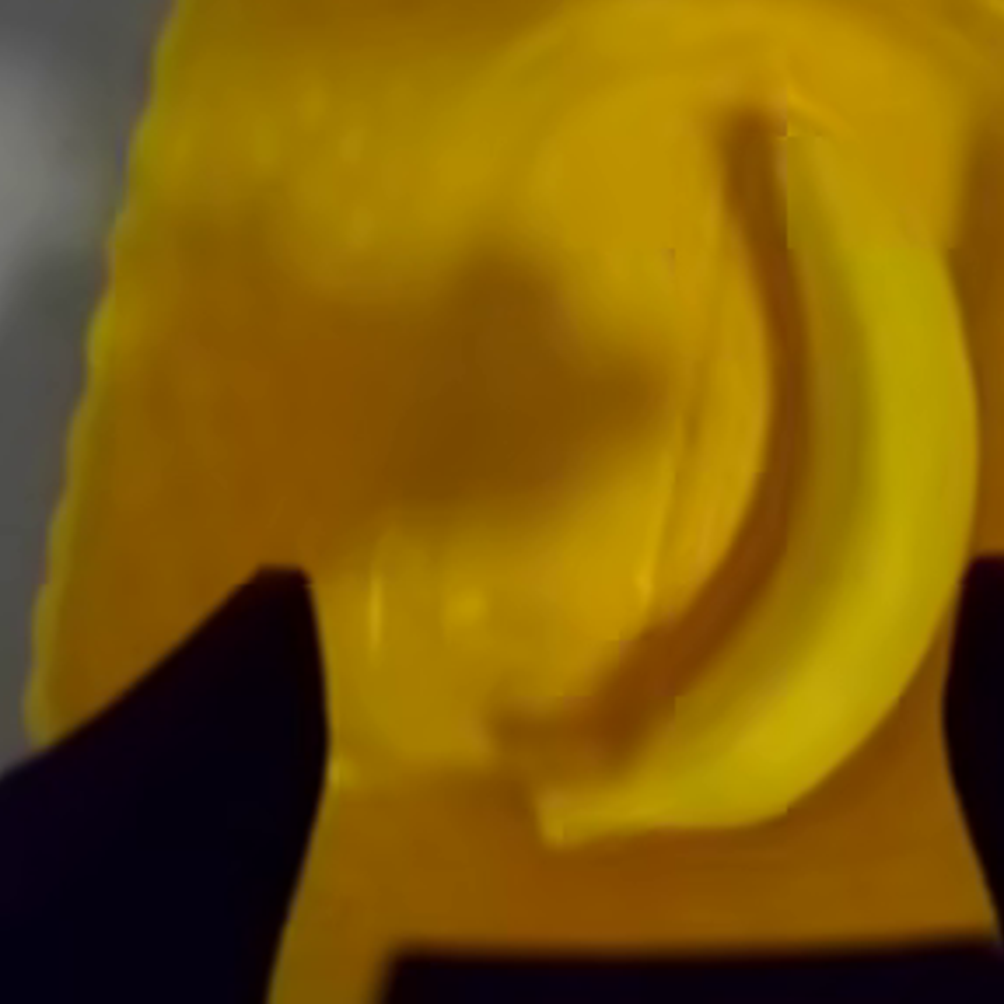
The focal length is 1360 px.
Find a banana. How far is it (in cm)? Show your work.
Pixel: (802, 680)
Edges: (697, 829), (909, 236)
Size in the image = sqrt((909 - 697)^2 + (829 - 236)^2) = 630 px
Physical size ≈ 14.0 cm
Depth = focal length * physical size / size in the image = 1360 * 14.0 / 630 = 30.2 cm
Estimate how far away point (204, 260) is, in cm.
22.9
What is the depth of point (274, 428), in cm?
25.9
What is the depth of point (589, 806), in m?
0.29
